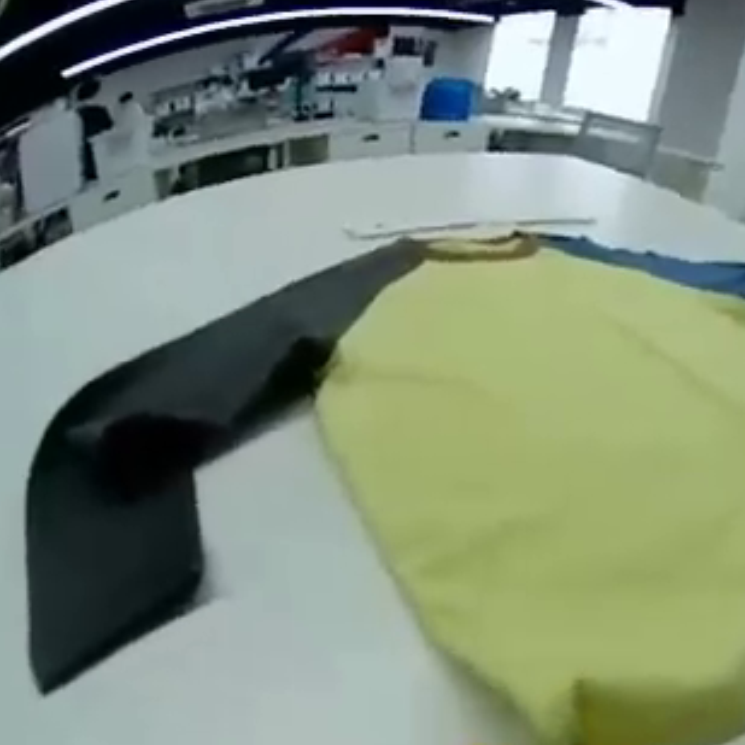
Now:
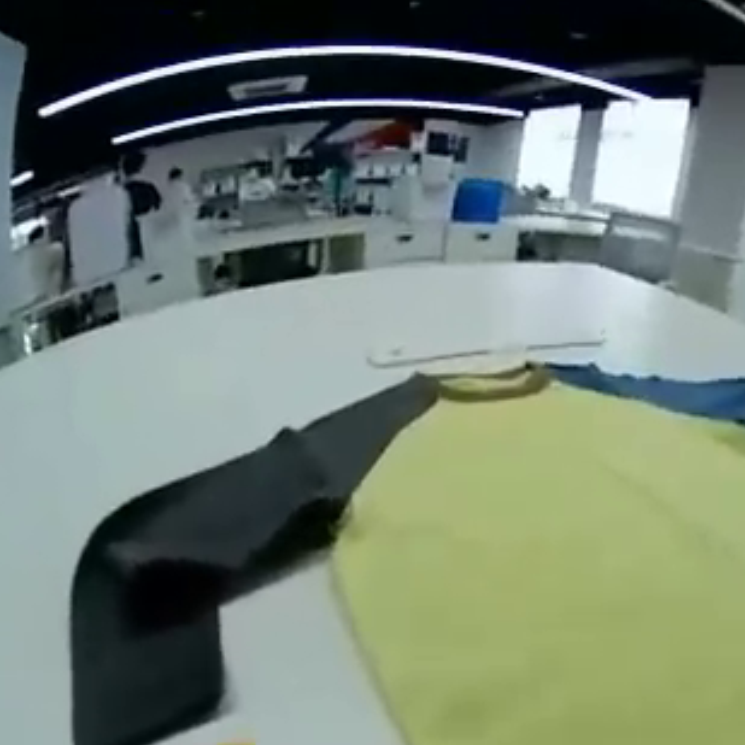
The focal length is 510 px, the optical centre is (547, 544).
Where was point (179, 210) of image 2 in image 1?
[134, 127]
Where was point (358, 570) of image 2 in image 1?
[346, 415]
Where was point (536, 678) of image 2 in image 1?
[563, 525]
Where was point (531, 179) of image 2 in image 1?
[501, 82]
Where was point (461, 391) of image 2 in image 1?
[449, 253]
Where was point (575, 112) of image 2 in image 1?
[548, 18]
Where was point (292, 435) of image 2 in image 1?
[271, 299]
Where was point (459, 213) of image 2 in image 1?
[427, 112]
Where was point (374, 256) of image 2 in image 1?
[339, 155]
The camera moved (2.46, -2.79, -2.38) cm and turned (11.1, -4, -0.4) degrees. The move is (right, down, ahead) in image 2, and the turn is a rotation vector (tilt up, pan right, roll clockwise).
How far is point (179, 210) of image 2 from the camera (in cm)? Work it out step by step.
Same point in image 1: (134, 127)
Lens distortion: too large to triangulate
Estimated depth ≈ 139.4 cm
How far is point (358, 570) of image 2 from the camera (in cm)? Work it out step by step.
Same point in image 1: (346, 415)
Lens distortion: too large to triangulate
Estimated depth ≈ 25.4 cm
